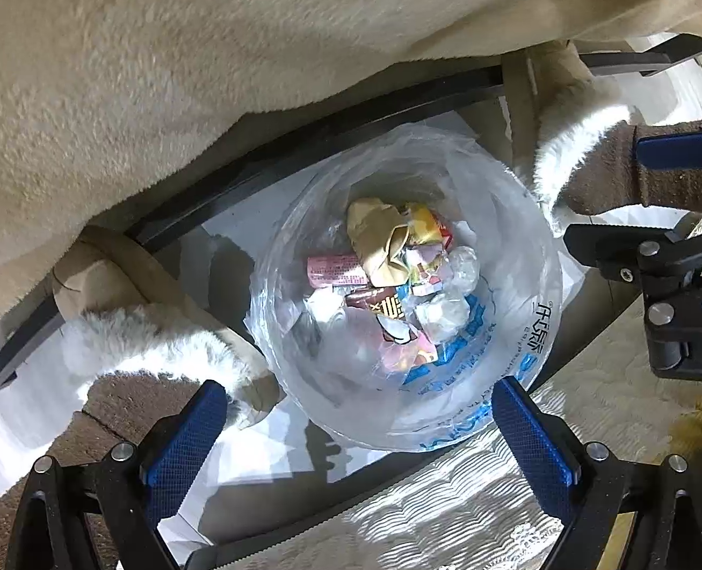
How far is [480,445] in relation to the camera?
27.1cm

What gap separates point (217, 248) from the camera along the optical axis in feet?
0.97

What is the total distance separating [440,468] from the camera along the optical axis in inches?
10.71

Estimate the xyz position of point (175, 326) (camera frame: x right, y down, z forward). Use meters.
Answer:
(-0.123, 0.028, 0.208)

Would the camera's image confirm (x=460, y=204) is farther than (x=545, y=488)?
Yes

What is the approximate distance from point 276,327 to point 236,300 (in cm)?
6.0

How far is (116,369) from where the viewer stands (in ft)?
0.57

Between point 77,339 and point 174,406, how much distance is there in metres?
0.08

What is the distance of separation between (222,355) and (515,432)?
7.97 inches

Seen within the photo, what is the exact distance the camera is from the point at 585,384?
25.0cm

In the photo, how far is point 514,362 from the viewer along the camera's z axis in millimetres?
251

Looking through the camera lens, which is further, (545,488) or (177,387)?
(177,387)

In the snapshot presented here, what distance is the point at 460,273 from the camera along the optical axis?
0.32 meters

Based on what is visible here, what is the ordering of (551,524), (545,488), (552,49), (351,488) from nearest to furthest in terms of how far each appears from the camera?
(545,488) → (551,524) → (552,49) → (351,488)

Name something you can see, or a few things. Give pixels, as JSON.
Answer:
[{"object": "cream fleece blanket", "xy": [198, 67]}, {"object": "tan crumpled paper", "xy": [378, 239]}, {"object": "dark metal frame bar", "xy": [306, 158]}, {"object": "clear plastic bag", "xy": [532, 319]}]

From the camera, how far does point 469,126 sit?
0.31m

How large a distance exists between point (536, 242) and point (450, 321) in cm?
12.1

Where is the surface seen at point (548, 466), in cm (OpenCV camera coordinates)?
(5.0, 4.6, 6.5)
